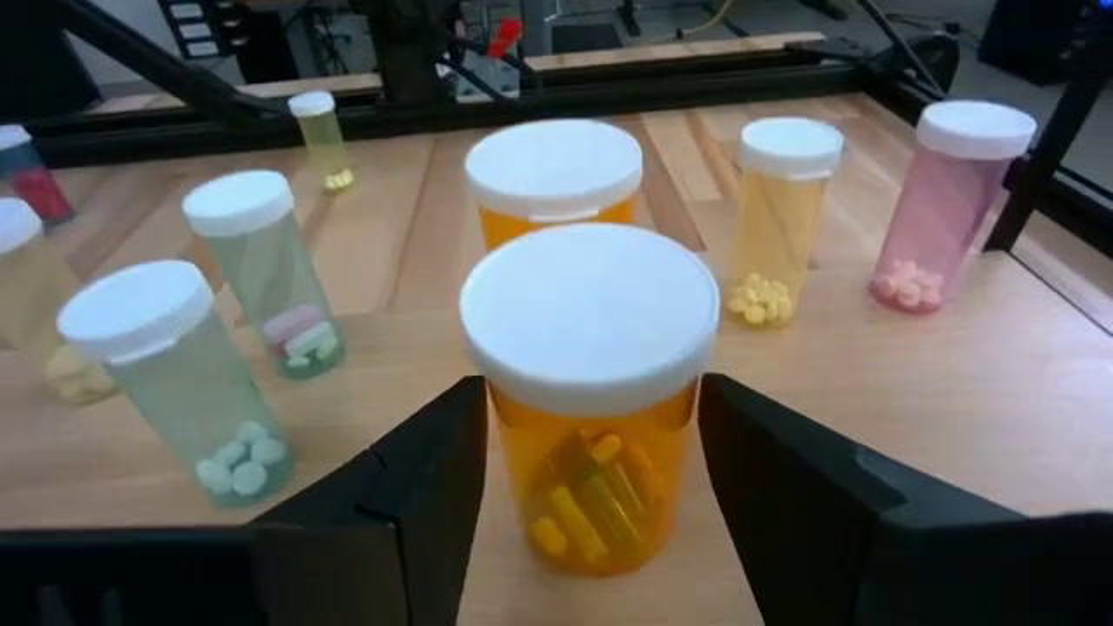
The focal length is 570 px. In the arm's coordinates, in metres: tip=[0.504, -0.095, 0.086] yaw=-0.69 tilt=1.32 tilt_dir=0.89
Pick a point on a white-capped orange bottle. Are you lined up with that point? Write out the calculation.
White-capped orange bottle: at (588, 444)
Spot straight below the gripper: (605, 404)
Error right in the picture ≈ -0.004 m
Error up in the picture ≈ -0.014 m
Picture right, in the arm's axes = (cos(yaw), sin(yaw)) = (cos(-0.69), sin(-0.69)) = (0.771, -0.637)
Picture up, in the arm's axes = (-sin(yaw), cos(yaw)) = (0.637, 0.771)
Move = error right × picture right + error up × picture up = -0.004 × (0.771, -0.637) + (-0.014) × (0.637, 0.771) = (-0.012, -0.008) m
Target = tip + move = (0.504, -0.095) + (-0.012, -0.008) = (0.492, -0.103) m
Distance to move = √((-0.012)² + (-0.008)²) = 0.014 m
Lined up (within 0.02 m)? 0.014 < 0.02, so yes
